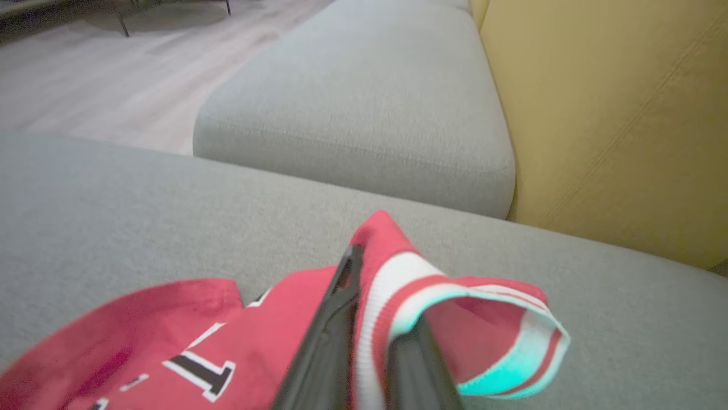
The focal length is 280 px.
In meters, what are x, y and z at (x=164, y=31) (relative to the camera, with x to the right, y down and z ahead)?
(-1.160, -1.006, 1.585)

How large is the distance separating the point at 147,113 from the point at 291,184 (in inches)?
41.17

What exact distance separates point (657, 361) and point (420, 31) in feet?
2.918

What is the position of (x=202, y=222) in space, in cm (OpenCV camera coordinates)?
(-15.4, 1.8, 26.5)

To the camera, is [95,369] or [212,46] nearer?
[95,369]

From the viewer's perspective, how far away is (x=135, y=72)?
1.217m

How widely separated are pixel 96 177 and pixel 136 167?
0.039 metres

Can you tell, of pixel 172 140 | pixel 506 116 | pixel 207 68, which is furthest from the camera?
pixel 207 68

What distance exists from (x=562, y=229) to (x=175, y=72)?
5.093ft

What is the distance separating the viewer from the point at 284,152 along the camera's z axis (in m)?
0.460

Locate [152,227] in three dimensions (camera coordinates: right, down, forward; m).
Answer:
(-0.196, 0.021, 0.256)

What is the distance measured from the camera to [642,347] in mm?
231

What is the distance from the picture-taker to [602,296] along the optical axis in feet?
0.866

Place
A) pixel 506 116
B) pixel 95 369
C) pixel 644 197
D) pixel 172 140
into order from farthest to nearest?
pixel 172 140
pixel 506 116
pixel 644 197
pixel 95 369

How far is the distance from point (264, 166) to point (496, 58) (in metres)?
0.666

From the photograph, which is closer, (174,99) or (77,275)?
(77,275)

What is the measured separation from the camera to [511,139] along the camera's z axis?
0.529 metres

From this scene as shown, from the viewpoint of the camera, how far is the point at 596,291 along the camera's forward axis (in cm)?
26.7

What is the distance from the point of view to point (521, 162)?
0.473 metres

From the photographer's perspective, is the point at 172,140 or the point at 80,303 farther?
the point at 172,140

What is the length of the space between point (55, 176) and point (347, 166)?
0.351 m

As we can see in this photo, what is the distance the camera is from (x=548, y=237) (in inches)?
12.28

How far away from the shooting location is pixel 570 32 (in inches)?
16.51
